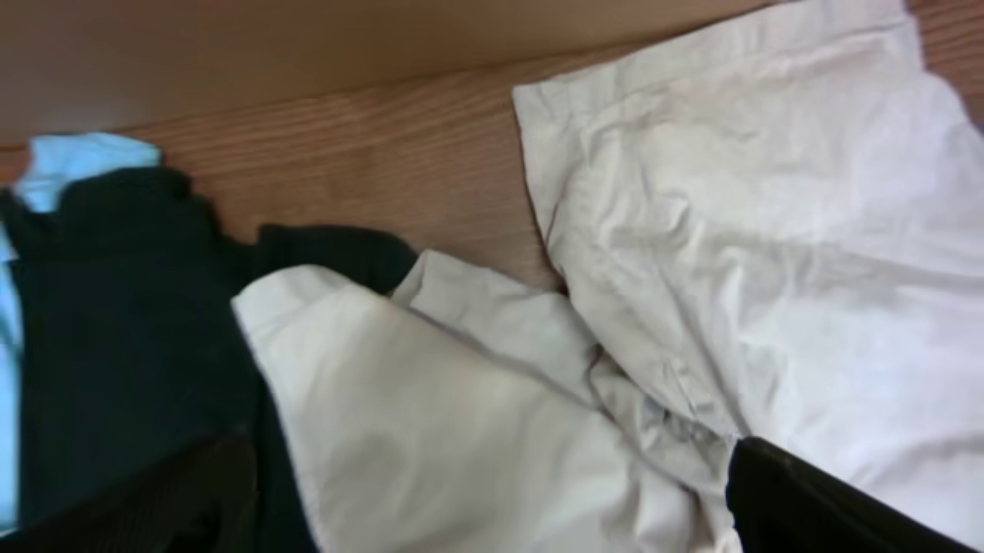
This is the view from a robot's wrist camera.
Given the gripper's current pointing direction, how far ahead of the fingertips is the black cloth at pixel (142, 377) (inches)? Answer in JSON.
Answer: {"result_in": 7.2}
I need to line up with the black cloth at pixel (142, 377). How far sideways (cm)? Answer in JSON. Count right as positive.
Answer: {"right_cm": -22.3}
